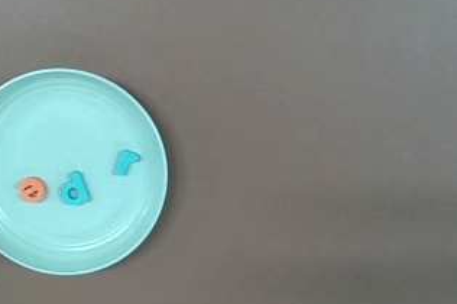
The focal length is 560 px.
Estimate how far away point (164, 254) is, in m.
0.56
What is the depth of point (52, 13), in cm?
52.4
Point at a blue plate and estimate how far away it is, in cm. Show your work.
Location: (67, 128)
Endpoints: (62, 68), (62, 274)
Span in pixels = 274 − 68 = 206 px
Real span ≈ 19.9 cm
Distance = focal length × real span / span in pixels = 560 × 19.9 / 206 = 54.1 cm
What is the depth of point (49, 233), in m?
0.56
